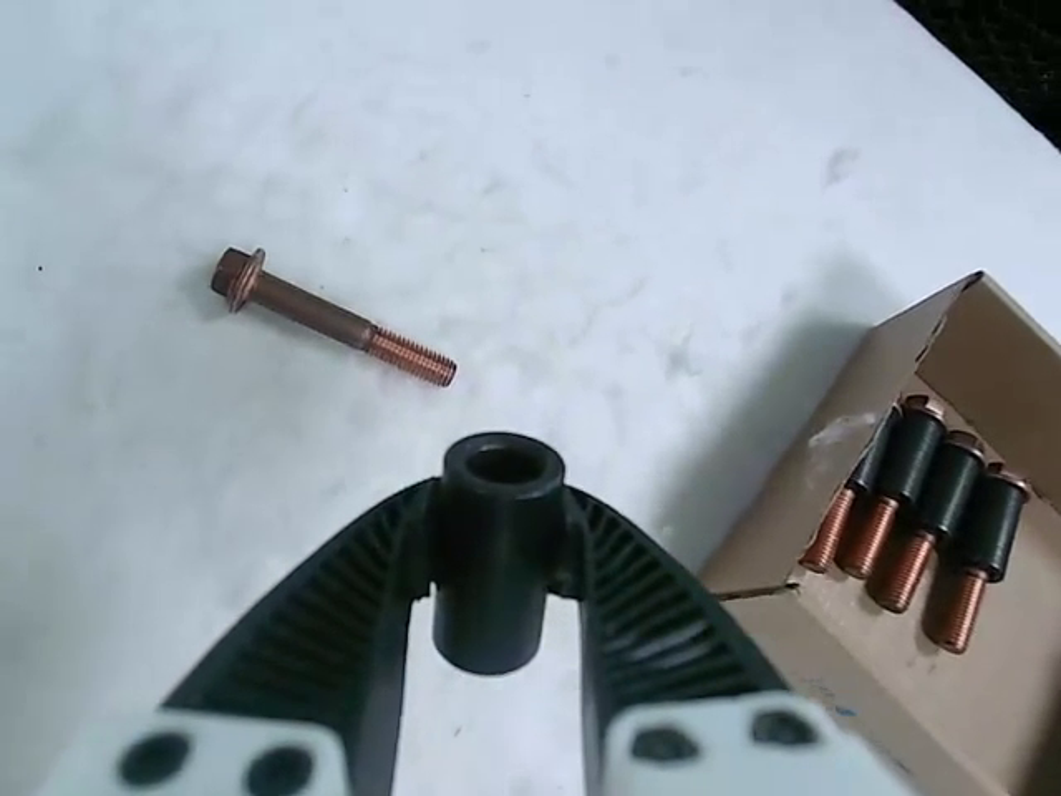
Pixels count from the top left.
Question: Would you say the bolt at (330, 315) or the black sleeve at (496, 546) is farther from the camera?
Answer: The bolt.

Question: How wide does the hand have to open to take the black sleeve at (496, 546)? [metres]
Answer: Around 0.021m, I'd say.

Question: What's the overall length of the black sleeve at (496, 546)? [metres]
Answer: It comes to about 0.041m.

